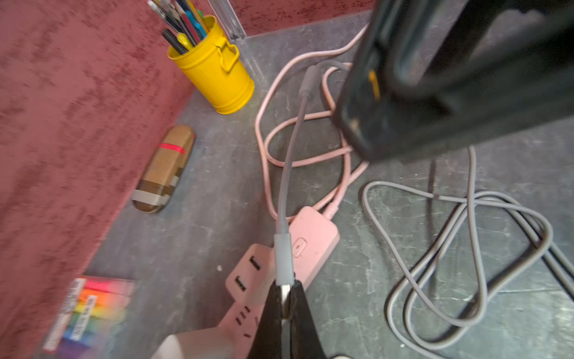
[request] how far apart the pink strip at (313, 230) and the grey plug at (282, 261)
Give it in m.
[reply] 0.113
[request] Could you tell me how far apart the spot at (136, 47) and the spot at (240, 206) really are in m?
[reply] 0.379
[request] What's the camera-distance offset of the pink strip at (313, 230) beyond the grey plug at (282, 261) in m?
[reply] 0.109
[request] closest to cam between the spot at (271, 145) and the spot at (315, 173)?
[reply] spot at (315, 173)
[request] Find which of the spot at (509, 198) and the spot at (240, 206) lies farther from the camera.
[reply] spot at (240, 206)
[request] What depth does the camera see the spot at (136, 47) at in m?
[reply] 0.397
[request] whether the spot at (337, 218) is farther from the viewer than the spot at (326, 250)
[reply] Yes
